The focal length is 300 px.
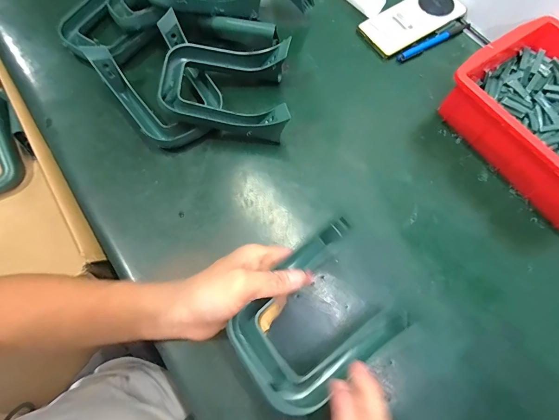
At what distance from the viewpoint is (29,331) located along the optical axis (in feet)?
0.83

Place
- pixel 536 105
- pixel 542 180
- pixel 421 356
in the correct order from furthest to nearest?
1. pixel 536 105
2. pixel 542 180
3. pixel 421 356

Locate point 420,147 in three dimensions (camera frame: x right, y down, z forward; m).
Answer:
(0.189, -0.083, 0.409)

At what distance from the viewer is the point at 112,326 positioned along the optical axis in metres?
0.26

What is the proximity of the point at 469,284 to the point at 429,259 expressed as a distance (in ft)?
0.17

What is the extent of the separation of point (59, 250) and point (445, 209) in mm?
543

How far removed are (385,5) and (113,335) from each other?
0.58 m

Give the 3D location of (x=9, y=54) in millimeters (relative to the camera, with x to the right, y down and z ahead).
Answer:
(-388, -223, 437)

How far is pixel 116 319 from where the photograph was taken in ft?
0.84

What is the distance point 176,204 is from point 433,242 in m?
0.32

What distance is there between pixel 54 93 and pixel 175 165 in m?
0.22

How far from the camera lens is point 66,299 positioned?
261mm

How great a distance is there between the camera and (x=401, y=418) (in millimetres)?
300

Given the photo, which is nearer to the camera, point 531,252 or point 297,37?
point 531,252

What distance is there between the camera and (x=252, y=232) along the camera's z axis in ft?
1.20

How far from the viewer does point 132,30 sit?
0.43 m

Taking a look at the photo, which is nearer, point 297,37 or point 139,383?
point 139,383

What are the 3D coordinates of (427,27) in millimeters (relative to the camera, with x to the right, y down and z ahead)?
(230, -283, 472)

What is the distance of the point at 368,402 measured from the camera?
219 millimetres

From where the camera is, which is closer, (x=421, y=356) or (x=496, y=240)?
(x=421, y=356)

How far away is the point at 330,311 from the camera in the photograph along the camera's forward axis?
0.34 metres

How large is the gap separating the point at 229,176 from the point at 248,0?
0.882ft

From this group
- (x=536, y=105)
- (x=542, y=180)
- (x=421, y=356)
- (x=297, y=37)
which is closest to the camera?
(x=421, y=356)
